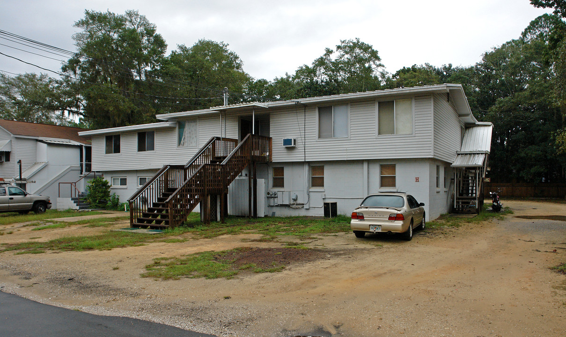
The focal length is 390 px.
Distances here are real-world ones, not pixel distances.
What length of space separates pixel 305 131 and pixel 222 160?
428 cm

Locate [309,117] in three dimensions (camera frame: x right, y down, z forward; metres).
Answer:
(1.31, -2.49, 19.03)

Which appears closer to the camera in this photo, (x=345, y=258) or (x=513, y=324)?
(x=513, y=324)

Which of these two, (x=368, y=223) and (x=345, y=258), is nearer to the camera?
(x=345, y=258)

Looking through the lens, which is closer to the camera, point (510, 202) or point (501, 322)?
point (501, 322)

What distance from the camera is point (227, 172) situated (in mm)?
17016

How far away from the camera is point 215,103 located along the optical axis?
40844mm

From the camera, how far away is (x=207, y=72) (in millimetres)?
40375

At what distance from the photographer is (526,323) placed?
5.00 m

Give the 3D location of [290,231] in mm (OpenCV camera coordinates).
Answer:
(257, 2318, 14164)

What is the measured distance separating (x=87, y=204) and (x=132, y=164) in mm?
3964

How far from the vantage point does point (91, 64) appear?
3838 cm

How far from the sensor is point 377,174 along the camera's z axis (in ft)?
57.7

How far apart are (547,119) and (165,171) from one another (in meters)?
37.1

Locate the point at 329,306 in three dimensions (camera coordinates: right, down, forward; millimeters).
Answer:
(695, 2054, 5754)

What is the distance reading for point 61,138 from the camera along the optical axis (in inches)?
1202

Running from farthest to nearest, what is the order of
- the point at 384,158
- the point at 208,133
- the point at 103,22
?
the point at 103,22 → the point at 208,133 → the point at 384,158

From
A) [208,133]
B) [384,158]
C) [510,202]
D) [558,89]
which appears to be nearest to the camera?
[558,89]

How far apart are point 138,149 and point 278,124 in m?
10.2

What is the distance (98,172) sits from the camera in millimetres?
27219

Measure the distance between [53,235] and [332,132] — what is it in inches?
483

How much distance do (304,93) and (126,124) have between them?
17678mm

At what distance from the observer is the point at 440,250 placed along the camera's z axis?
10289 mm
